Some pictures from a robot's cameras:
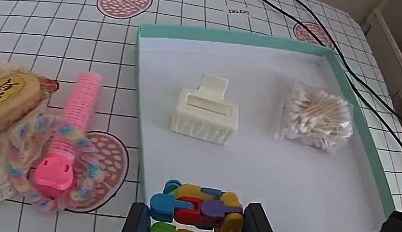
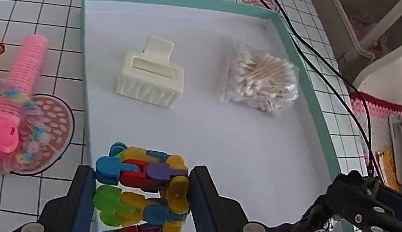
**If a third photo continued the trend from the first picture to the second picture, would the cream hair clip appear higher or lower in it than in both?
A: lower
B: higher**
B

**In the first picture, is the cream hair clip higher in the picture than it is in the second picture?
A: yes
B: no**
B

